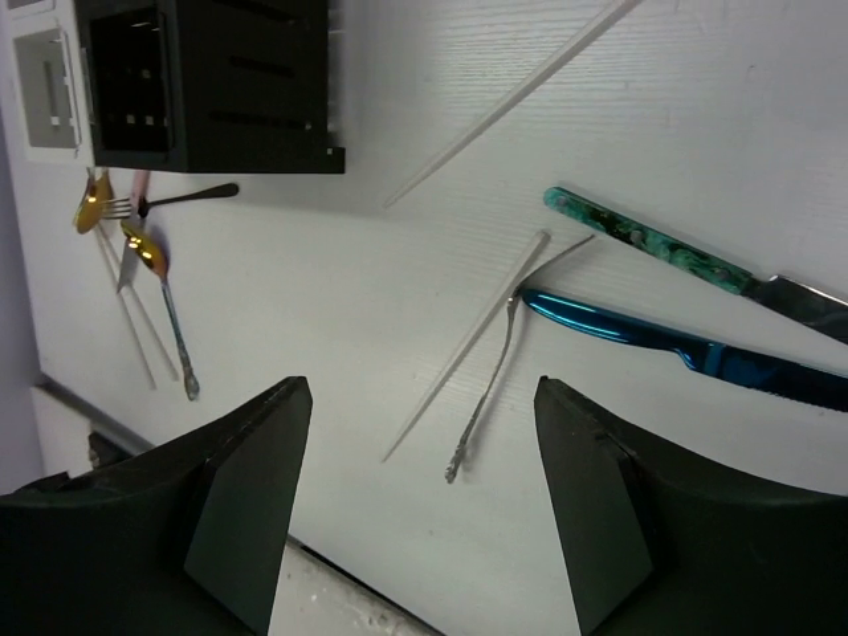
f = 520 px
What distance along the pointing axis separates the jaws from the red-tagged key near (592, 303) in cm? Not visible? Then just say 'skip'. skip
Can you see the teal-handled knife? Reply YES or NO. YES
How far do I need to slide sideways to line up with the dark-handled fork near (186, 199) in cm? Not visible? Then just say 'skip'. Left 23.0 cm
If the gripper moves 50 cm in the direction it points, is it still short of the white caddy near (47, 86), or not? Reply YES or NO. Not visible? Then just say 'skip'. NO
